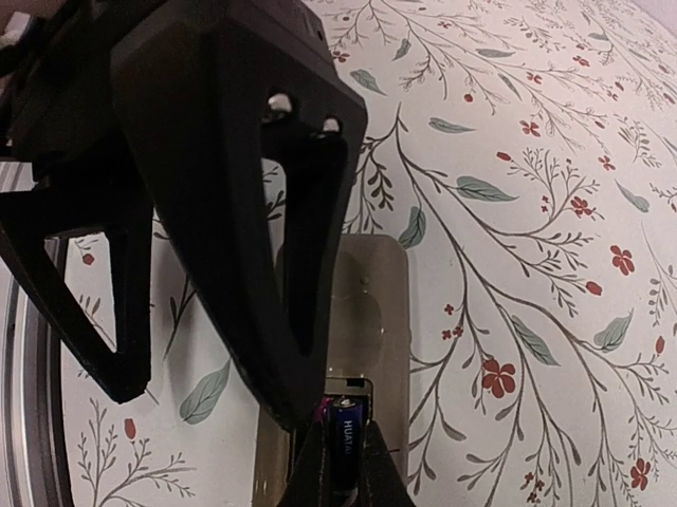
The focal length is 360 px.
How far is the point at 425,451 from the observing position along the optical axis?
4.43 inches

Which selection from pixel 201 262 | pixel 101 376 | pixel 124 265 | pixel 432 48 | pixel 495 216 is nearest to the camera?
pixel 201 262

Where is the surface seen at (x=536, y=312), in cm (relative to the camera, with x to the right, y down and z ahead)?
(8.3, 2.6, 13.5)

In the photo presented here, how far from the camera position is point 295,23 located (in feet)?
0.22

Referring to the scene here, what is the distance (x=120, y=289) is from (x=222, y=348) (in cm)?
4.5

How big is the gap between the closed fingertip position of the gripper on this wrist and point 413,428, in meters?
0.04

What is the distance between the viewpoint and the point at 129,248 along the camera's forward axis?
11.5 cm

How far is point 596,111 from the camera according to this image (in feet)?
0.65

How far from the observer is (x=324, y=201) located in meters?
0.09

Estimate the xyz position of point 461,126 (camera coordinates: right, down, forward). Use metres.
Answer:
(0.068, -0.070, 0.186)

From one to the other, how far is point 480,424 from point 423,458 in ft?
0.08

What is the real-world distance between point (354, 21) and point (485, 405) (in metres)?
0.28

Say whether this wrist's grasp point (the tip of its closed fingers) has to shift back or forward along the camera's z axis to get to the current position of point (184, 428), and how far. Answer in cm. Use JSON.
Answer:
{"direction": "forward", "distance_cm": 2.4}

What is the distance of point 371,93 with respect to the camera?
0.20 m

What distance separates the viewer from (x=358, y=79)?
0.21 metres

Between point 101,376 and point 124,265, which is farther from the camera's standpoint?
point 124,265

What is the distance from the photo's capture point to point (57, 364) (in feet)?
0.44

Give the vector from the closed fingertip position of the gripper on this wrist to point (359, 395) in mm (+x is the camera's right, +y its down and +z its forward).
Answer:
(5, -8, 11)

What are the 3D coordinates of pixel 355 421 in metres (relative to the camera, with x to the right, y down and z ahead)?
(0.004, 0.046, 0.089)

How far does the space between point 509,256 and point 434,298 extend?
42mm

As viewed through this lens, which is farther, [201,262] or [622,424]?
[622,424]

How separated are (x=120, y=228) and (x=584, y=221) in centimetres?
21.0

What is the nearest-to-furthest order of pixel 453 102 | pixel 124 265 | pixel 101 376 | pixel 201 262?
pixel 201 262 < pixel 101 376 < pixel 124 265 < pixel 453 102

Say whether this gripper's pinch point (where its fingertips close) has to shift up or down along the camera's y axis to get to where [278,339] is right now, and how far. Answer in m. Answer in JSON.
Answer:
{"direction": "up", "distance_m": 0.036}

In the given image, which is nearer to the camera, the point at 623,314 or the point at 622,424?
the point at 622,424

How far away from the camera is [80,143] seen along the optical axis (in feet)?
0.22
